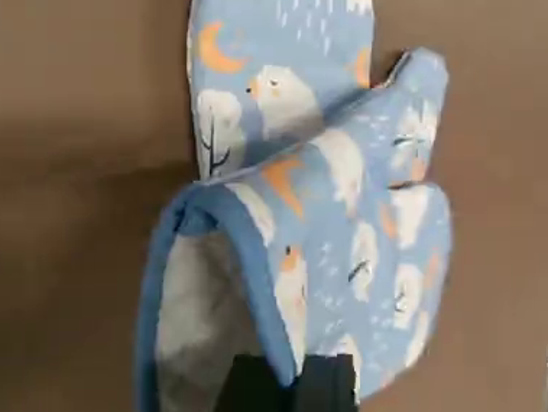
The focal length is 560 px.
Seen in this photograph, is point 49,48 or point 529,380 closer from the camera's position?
point 49,48

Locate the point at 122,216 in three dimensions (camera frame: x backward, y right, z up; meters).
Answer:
(-0.283, -0.074, -0.005)

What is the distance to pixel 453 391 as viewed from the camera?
45.3cm

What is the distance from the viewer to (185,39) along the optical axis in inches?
10.94

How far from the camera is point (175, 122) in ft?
0.935

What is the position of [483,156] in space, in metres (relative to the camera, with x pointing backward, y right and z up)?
(-0.404, 0.156, 0.037)

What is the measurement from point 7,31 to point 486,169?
321 mm

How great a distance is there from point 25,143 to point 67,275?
0.213ft

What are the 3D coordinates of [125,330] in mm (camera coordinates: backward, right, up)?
(-297, -76, -64)

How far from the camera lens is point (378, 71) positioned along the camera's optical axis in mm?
338

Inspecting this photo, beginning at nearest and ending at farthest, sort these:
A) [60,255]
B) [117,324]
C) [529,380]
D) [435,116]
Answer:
[60,255], [117,324], [435,116], [529,380]

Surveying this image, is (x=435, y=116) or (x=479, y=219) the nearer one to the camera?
(x=435, y=116)

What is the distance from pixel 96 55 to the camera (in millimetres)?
260

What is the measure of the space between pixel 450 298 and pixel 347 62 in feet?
0.699

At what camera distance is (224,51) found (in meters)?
0.265

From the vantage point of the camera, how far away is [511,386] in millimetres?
497

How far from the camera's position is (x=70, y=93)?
0.258 meters

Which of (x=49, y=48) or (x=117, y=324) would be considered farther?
(x=117, y=324)

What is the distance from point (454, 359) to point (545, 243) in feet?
0.435

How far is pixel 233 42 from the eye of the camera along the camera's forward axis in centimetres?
26.6

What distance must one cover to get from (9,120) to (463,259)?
1.045 feet

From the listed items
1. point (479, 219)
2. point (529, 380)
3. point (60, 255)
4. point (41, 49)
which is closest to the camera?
point (41, 49)
